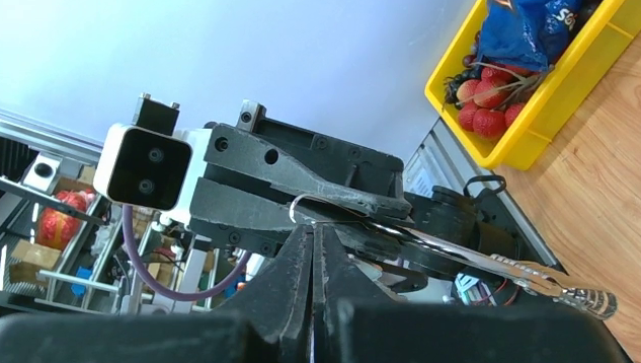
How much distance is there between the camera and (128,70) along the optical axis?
0.657 metres

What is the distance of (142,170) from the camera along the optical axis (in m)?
0.228

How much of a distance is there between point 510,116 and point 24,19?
0.661 m

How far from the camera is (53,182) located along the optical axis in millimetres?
696

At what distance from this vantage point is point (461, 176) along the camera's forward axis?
0.639m

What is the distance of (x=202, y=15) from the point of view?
622 millimetres

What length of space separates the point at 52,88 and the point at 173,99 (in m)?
0.184

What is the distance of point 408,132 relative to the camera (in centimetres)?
76.4

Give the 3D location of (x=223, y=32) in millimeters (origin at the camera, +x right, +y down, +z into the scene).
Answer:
(-144, -220, 640)

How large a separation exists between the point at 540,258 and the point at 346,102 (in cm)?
38.6

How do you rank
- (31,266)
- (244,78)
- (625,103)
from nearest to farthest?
1. (625,103)
2. (244,78)
3. (31,266)

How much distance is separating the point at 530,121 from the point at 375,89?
295mm

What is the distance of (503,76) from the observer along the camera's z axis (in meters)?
0.510

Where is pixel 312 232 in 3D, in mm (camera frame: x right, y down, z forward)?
(-3, 16, 136)

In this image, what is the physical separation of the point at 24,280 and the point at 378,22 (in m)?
4.588

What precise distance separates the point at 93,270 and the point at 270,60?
4.125 meters

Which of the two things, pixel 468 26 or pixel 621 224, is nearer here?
pixel 621 224

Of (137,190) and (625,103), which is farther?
(625,103)

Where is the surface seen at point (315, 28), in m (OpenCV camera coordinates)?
(-0.008, -0.228, 0.648)

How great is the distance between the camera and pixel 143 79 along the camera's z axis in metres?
0.667

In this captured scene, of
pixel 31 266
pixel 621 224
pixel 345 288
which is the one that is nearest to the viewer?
pixel 345 288

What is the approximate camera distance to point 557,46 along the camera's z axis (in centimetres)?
43.8

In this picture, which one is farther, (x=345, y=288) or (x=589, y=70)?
(x=589, y=70)
